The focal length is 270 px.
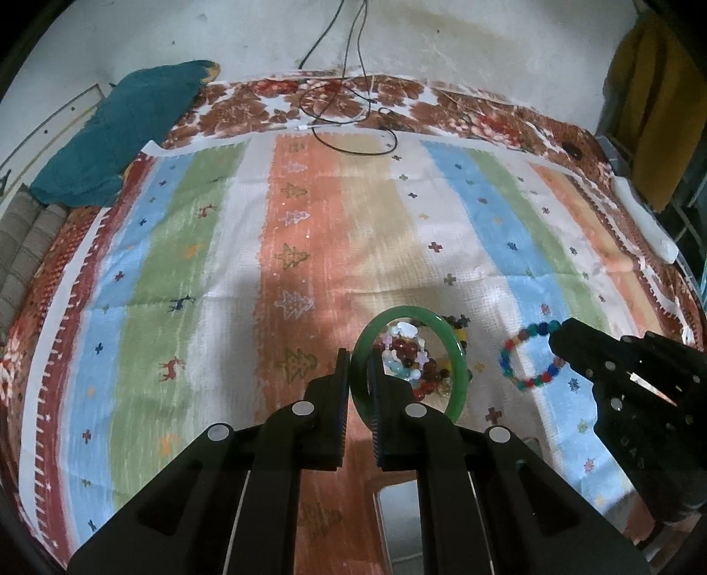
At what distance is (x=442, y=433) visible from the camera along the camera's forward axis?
6.5 centimetres

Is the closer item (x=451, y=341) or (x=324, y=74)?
(x=451, y=341)

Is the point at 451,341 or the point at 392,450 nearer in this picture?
the point at 392,450

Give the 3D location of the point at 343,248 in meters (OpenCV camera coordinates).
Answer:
(-0.018, -0.054, 0.337)

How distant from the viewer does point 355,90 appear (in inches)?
24.96

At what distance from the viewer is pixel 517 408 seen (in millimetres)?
238

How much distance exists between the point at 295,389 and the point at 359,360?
0.454 feet

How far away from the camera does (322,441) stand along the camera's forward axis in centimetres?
6.7

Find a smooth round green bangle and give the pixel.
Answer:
(458, 354)

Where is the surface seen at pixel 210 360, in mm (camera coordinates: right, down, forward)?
(-147, 68, 236)

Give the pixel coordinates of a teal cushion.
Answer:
(133, 128)

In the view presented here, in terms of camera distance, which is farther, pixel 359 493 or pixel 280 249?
pixel 280 249

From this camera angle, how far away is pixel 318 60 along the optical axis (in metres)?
0.621

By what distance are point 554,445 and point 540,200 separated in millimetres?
505

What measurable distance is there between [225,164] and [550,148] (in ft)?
3.207

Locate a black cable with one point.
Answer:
(355, 153)

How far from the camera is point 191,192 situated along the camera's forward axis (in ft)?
1.234

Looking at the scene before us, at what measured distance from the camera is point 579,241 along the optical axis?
0.428 metres

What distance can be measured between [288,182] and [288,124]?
0.246 m

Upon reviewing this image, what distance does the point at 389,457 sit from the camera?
0.064 metres
